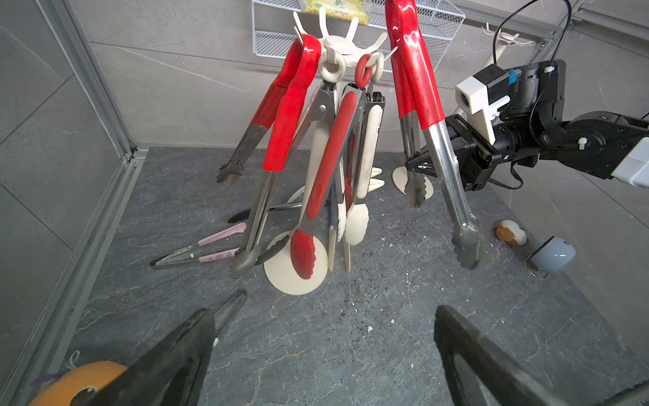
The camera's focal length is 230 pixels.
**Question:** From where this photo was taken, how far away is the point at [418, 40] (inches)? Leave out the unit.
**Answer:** 8.2

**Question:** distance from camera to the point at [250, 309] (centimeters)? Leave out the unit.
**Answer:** 41.7

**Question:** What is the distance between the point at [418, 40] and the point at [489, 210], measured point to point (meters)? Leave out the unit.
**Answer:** 0.710

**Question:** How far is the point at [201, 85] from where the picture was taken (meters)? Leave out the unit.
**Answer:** 0.580

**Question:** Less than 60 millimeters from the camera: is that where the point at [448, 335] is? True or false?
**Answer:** false

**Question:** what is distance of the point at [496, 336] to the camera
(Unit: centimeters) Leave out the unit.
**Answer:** 47.2

